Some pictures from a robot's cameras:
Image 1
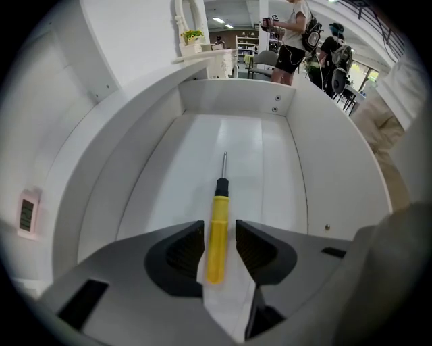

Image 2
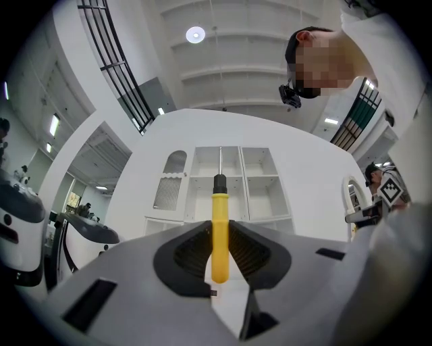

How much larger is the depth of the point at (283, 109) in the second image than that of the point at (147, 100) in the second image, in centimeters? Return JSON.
{"answer_cm": 70.7}
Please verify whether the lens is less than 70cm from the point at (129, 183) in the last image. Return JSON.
{"answer": false}
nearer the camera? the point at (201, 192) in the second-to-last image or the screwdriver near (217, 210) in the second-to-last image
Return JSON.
{"answer": "screwdriver near (217, 210) in the second-to-last image"}
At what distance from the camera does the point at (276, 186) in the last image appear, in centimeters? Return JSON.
{"answer_cm": 74.3}
